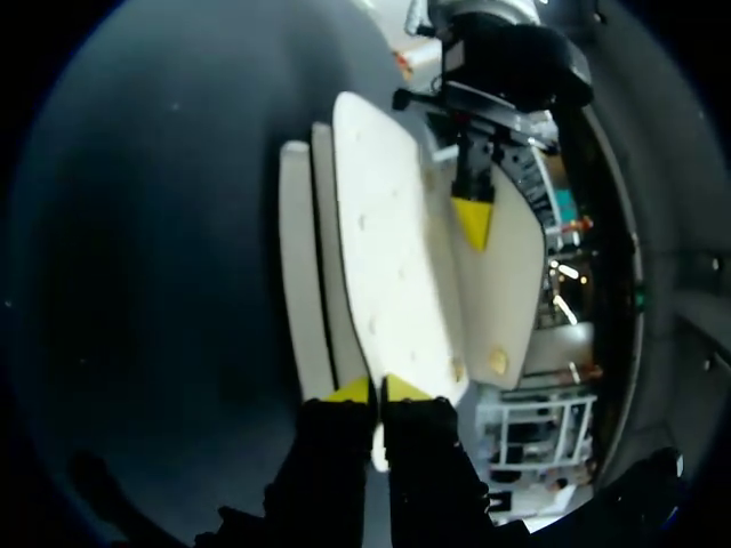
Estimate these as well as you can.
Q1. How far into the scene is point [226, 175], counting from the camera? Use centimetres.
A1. 10.4 centimetres from the camera.

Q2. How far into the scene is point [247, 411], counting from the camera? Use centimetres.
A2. 9.6 centimetres from the camera.

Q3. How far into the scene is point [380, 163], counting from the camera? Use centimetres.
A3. 14.6 centimetres from the camera.

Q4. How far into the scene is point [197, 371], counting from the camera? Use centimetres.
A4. 8.0 centimetres from the camera.

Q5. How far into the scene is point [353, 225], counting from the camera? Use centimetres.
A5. 11.4 centimetres from the camera.

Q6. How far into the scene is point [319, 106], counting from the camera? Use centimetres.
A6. 17.5 centimetres from the camera.

